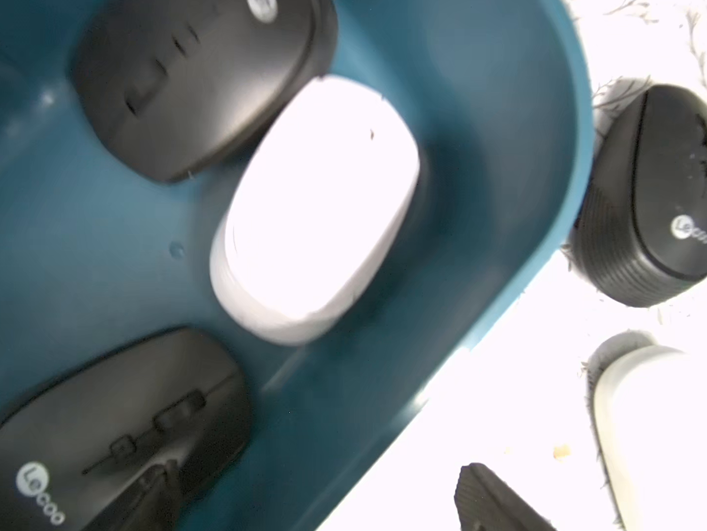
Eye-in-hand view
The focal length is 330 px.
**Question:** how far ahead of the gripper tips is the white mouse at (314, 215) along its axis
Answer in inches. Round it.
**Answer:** 2 in

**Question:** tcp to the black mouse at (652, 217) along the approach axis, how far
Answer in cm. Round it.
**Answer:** 7 cm

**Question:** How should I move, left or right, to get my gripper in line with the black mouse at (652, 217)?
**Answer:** right

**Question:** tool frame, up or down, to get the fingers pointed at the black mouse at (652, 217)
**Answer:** up

